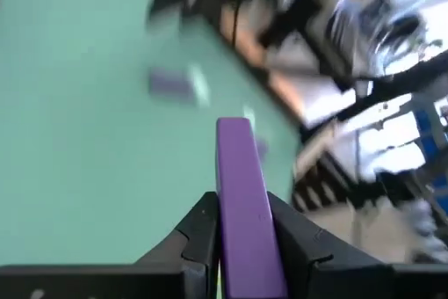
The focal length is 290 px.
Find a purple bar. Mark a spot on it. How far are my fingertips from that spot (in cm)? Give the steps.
Where the fingertips would meet: at (236, 207), depth ≈ 11.0 cm
Purple bar: at (244, 207), depth ≈ 8.6 cm
Forward = object depth - fingertip depth = 8.6 - 11.0 = -2.4 cm
Right of the fingertips ≈ 0.0 cm
Down from the fingertips ≈ -0.4 cm
Straight-line distance = √(forward² + right² + down²) = √((-2.4)² + 0.0² + (-0.4)²) = 2.4 cm
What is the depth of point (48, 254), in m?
0.278
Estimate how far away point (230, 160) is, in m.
0.103
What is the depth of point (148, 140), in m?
0.412
